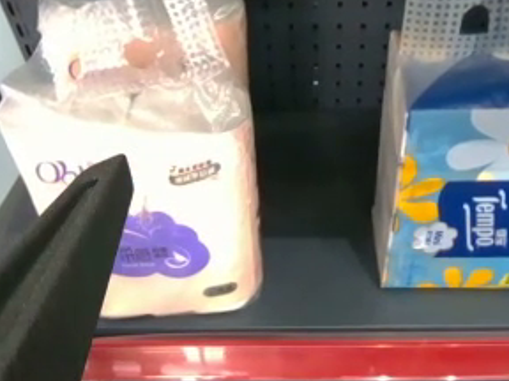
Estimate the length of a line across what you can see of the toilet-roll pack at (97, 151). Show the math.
Physical span: about 15.5 cm
Endpoints: (12, 158), (252, 139)
Span in the image = sqrt((252 - 12)^2 + (158 - 139)^2) = 241 px
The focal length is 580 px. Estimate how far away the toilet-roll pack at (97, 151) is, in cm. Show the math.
Depth = focal length * physical span / span in the image = 580 * 15.5 / 241 = 37.3 cm
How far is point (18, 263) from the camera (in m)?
0.092
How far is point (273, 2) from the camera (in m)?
0.574
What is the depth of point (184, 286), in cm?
45.1
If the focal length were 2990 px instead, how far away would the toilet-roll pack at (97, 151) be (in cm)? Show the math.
Depth = focal length * physical span / span in the image = 2990 * 15.5 / 241 = 192.3 cm
